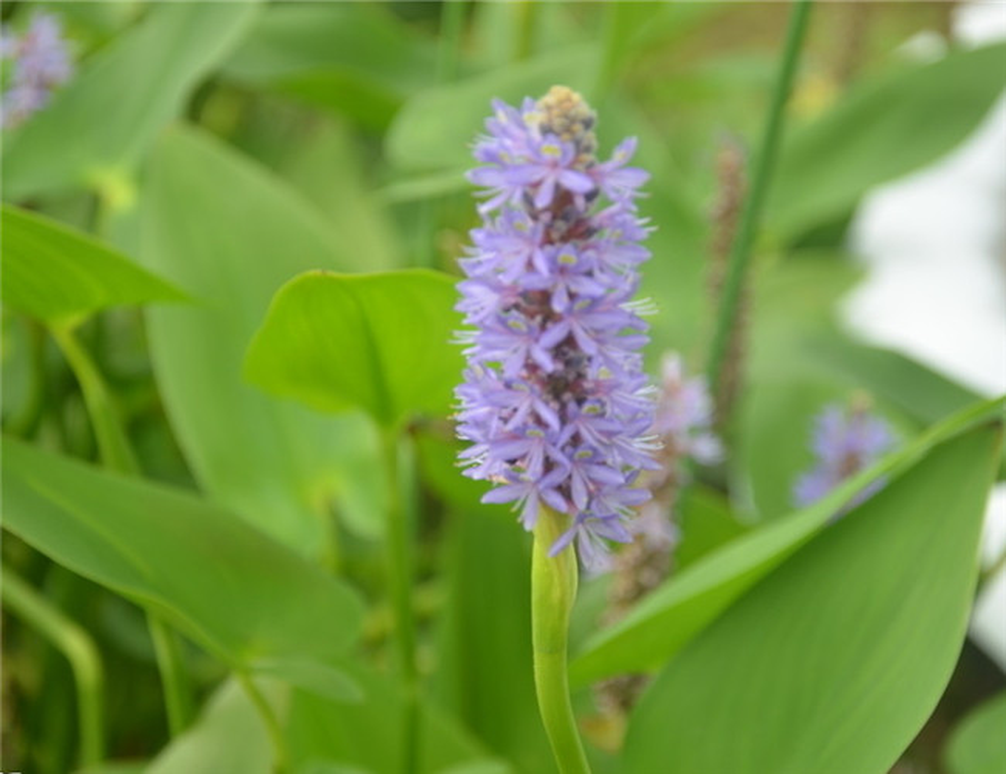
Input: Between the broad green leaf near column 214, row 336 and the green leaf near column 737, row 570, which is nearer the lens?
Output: the green leaf
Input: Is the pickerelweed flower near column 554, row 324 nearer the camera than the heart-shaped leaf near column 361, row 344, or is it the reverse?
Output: the pickerelweed flower
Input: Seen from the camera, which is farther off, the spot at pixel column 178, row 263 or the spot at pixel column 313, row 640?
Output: the spot at pixel column 178, row 263
